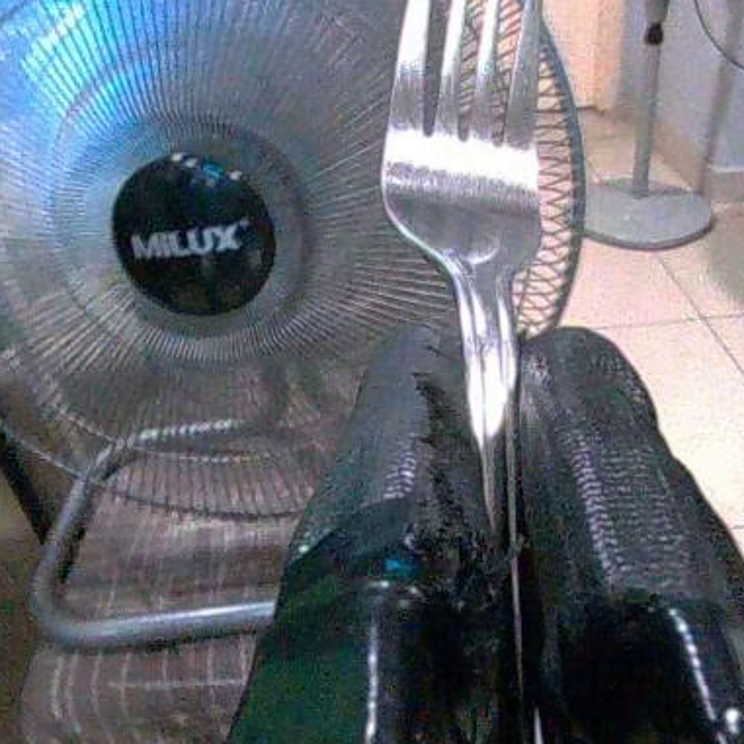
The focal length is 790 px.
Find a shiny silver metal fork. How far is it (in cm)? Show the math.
Position in the image: (457, 182)
Opposite edges: (398, 228), (539, 229)
Span in pixels = √((539 - 398)² + (229 - 228)²) = 141 px
Real span ≈ 2.2 cm
Distance = focal length · real span / span in pixels = 790 · 2.2 / 141 = 12.3 cm
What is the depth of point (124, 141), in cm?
37.1
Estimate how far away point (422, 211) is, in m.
0.116
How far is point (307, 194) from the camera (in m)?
0.377
